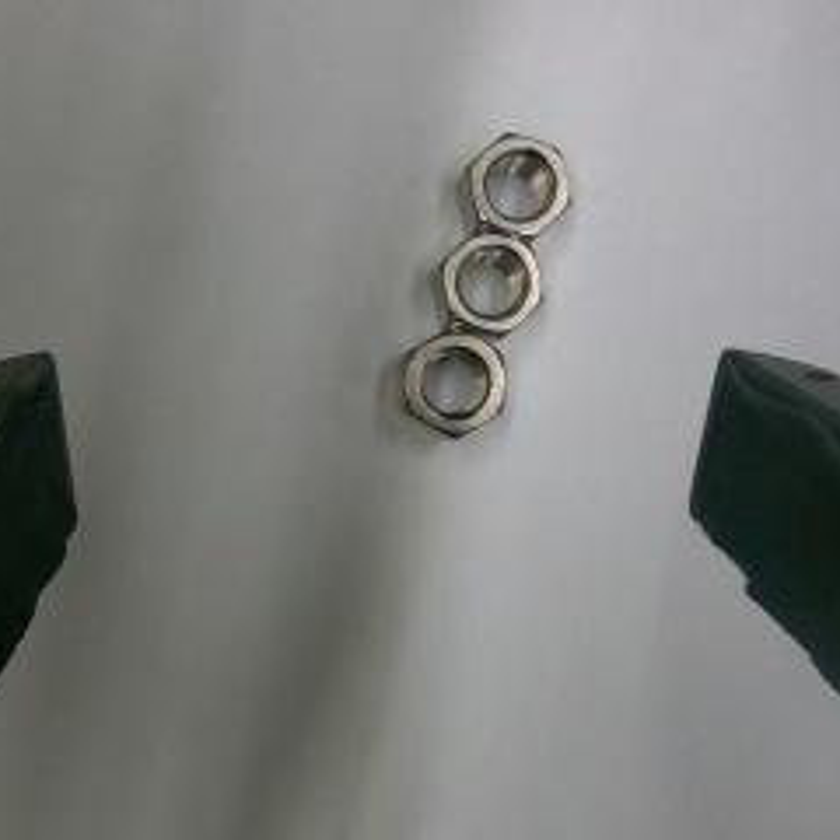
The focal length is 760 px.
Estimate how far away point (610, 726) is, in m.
0.173
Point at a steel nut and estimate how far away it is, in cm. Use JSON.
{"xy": [523, 159], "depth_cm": 16.4}
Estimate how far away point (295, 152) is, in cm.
17.1
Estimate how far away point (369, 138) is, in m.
0.171
